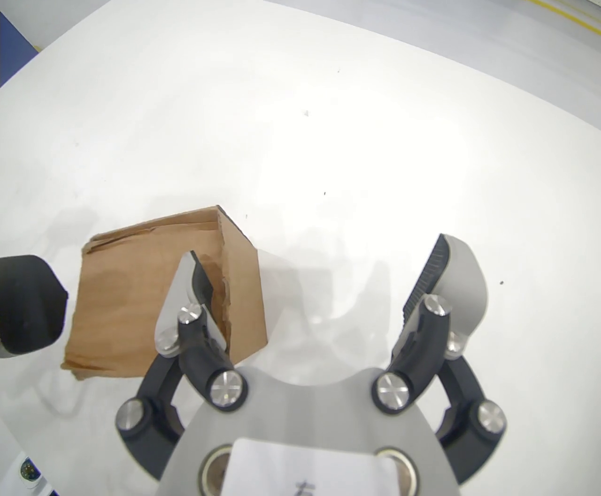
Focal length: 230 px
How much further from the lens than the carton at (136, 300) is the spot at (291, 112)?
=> roughly 150mm
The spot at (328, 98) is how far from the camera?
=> roughly 268mm
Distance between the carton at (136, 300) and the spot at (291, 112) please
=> roughly 244mm
